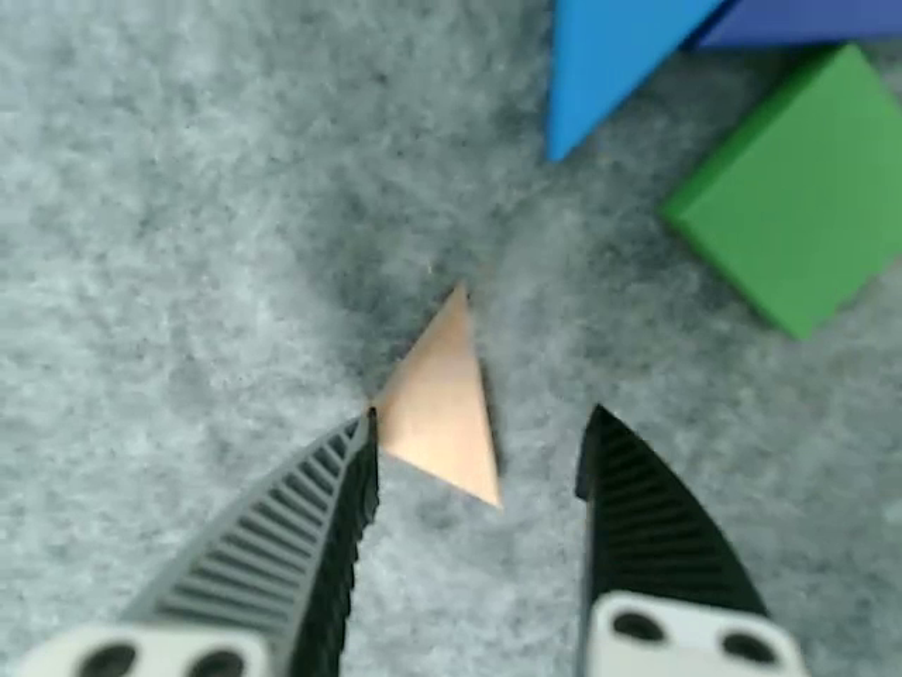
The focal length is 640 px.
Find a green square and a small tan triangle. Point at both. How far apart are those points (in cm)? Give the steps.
Green square: at (797, 192), depth ≈ 10.2 cm
Small tan triangle: at (440, 404), depth ≈ 12.5 cm
Difference in the image plane ≈ 6.7 cm
Depth difference = 12.5 − 10.2 = 2.3 cm
Straight-line distance = √(difference in the image plane² + depth difference²) = √(6.7² + 2.3²) = 7.1 cm
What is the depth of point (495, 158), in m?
0.107
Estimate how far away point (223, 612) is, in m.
0.077
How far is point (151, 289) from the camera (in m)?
0.113
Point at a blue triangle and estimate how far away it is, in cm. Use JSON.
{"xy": [620, 57], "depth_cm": 9.3}
